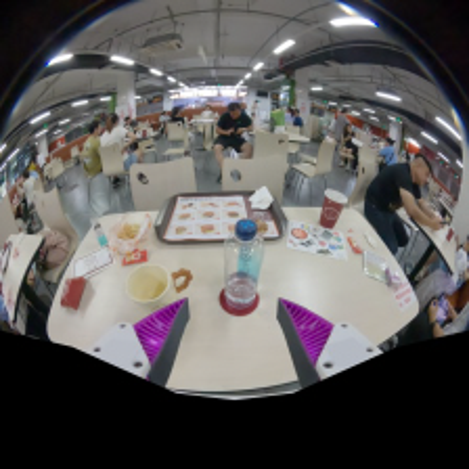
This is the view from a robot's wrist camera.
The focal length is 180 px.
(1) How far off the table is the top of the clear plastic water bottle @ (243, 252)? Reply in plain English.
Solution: Measured up from the table, the highest point of the clear plastic water bottle @ (243, 252) is at 21.2 cm.
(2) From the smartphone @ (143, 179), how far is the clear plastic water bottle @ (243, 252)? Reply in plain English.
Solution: The clear plastic water bottle @ (243, 252) lies at a distance from the smartphone @ (143, 179) of about 78.4 cm.
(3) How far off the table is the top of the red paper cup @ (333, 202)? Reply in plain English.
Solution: Measured up from the table, the highest point of the red paper cup @ (333, 202) is at 12.2 cm.
